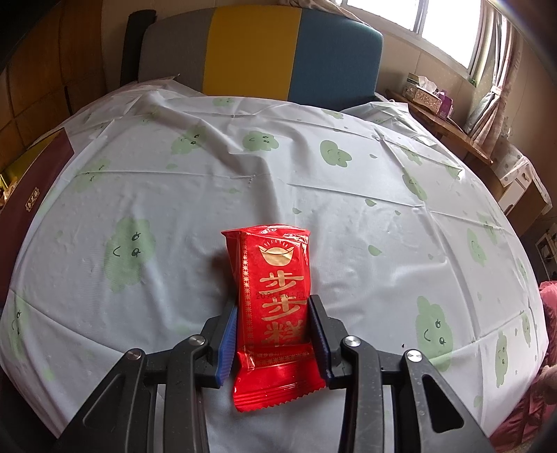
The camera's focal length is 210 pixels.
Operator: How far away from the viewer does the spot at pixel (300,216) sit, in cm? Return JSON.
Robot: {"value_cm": 17.5}
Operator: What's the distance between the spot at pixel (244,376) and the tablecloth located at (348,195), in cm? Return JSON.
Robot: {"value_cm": 18.2}
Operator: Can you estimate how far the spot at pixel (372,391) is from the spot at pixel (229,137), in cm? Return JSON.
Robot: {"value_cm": 27.6}
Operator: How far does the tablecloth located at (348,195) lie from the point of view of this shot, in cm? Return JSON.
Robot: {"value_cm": 20.2}
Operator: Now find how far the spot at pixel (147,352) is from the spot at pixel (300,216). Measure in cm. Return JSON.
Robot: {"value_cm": 14.9}
